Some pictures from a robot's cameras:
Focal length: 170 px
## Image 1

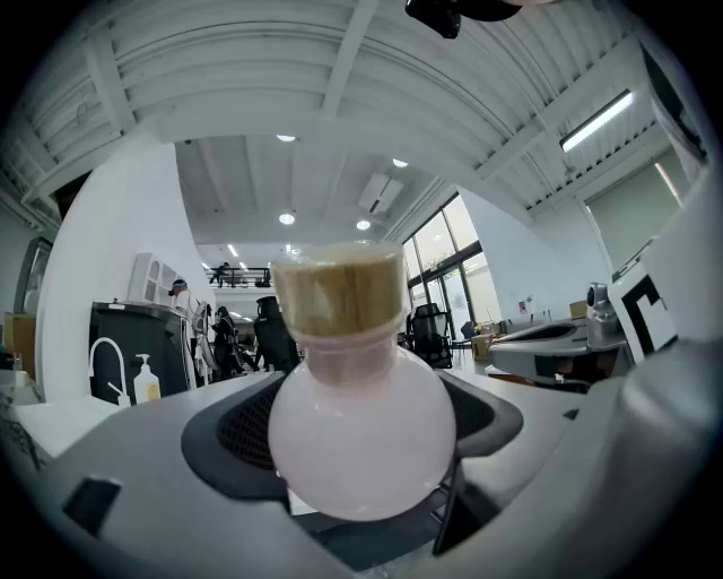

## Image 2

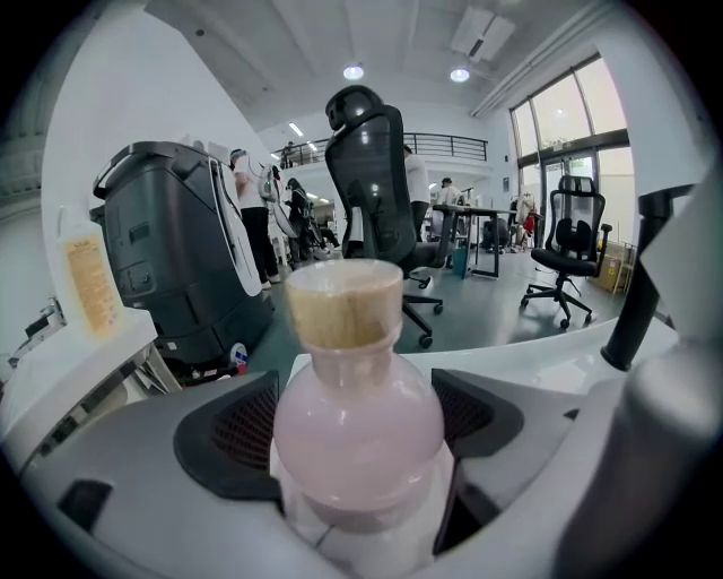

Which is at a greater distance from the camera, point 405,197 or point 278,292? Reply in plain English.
Comparing point 278,292 and point 405,197, the more distant object is point 278,292.
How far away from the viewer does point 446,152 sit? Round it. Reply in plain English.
The z-distance from the camera to point 446,152 is 14 ft.
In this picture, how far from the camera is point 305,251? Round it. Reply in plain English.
From where the picture was taken, point 305,251 is about 11 ft away.
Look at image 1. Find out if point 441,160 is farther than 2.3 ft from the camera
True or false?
True.
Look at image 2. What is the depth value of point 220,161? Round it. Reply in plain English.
The scene depth at point 220,161 is 2 ft.
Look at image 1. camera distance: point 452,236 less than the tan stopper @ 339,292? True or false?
False.
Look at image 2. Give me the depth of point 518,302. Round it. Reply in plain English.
The image puts point 518,302 at a depth of 4 ft.
